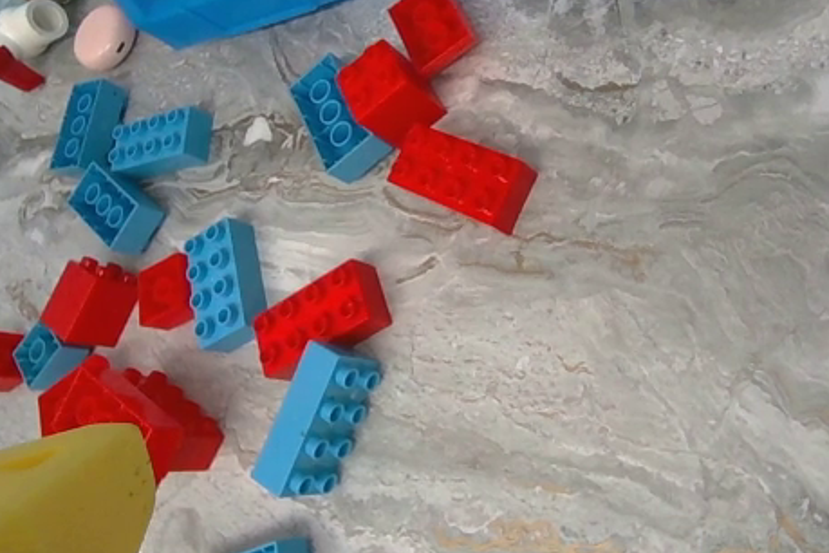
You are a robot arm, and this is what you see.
lateral delta fingertips to the blue brick at (307, 445)
Use m. -> left: 0.077 m
Guess how far the blue brick at (307, 445) is from the lens. Use m. -> around 0.297 m
